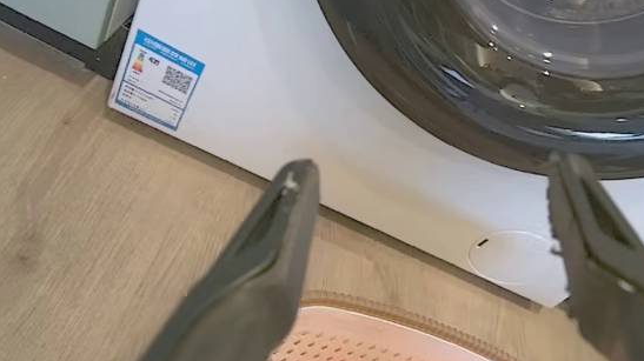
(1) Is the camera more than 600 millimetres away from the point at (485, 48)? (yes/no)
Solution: no
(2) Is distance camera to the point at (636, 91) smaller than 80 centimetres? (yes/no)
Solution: yes
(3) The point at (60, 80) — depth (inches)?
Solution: 27.3 inches from the camera.
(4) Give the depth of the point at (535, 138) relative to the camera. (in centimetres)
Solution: It's about 49.6 centimetres away.
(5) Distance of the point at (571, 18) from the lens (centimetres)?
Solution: Maybe 45.4 centimetres.
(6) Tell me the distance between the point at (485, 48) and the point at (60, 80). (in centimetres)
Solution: Around 47.7 centimetres.
